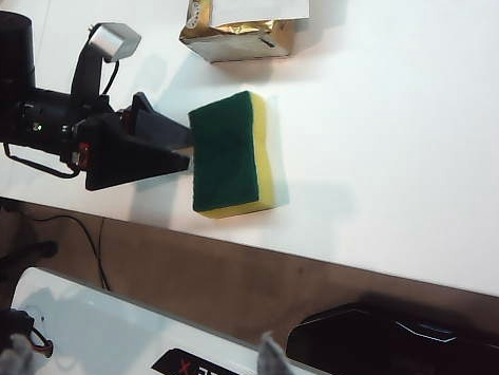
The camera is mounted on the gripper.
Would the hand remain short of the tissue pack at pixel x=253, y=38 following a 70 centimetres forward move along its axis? no
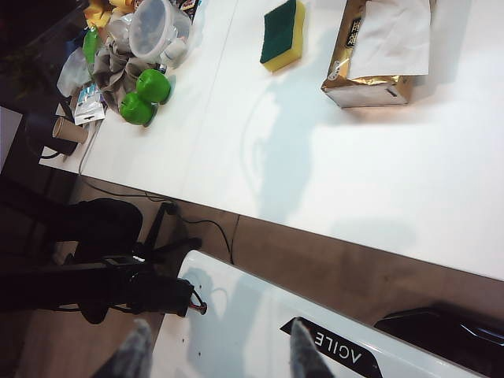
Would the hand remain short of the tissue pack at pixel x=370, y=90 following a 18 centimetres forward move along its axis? yes
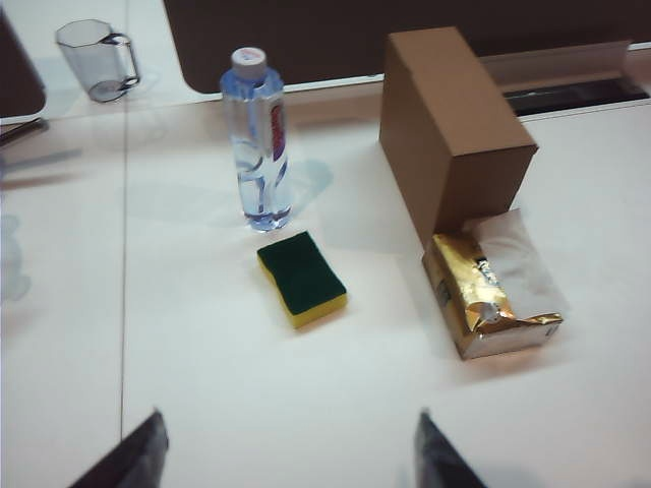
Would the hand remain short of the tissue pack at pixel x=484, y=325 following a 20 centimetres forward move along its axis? yes
